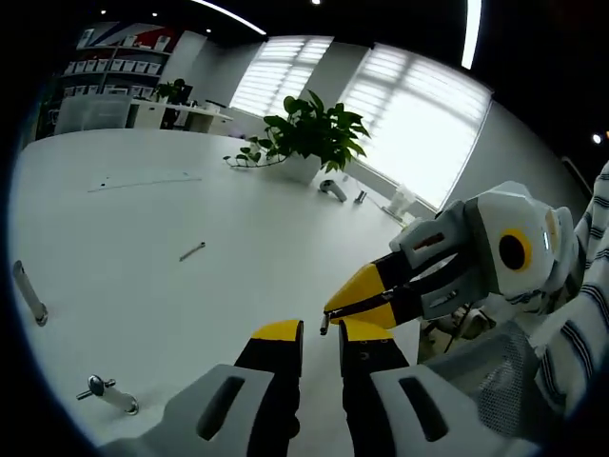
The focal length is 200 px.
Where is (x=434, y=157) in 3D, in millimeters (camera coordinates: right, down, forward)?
(1332, -866, 1915)

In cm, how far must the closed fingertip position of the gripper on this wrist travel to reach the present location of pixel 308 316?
13.6

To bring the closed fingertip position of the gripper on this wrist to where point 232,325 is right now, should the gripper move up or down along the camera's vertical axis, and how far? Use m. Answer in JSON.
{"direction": "down", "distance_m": 0.037}

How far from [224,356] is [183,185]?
36.6 cm

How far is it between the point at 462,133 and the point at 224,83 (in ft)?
14.15

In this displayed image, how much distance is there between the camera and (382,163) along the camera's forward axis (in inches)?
85.84

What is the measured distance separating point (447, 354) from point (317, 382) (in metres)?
0.20

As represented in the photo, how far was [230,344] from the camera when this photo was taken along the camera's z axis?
0.16m

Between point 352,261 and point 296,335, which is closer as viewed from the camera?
point 296,335

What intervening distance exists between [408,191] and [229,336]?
1.38 m

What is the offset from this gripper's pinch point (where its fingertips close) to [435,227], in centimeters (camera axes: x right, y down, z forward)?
(8.1, -6.3, 1.2)

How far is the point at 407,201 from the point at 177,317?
1388 millimetres

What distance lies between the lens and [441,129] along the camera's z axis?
1.78 m

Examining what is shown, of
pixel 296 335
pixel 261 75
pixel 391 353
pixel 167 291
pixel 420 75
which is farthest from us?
pixel 261 75

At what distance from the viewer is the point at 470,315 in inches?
34.48

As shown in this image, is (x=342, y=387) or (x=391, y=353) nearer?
(x=391, y=353)

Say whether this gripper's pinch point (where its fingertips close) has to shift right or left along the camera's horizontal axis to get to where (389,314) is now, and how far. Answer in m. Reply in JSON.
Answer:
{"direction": "right", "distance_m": 0.047}

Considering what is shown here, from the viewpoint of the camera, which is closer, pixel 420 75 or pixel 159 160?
pixel 159 160

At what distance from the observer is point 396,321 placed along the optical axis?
4.98 inches

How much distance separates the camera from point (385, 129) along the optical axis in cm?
205.9

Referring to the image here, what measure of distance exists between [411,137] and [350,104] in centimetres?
86.9

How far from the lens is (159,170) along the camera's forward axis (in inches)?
13.79

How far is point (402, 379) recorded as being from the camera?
0.05 meters

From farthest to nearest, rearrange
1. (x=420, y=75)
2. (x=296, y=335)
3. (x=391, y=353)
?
(x=420, y=75) > (x=296, y=335) > (x=391, y=353)

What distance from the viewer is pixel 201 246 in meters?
0.25

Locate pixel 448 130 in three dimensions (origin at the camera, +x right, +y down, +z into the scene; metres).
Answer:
(1.511, -1.183, 1.749)

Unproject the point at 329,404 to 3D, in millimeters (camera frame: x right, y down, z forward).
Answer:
(11, 168, 145)
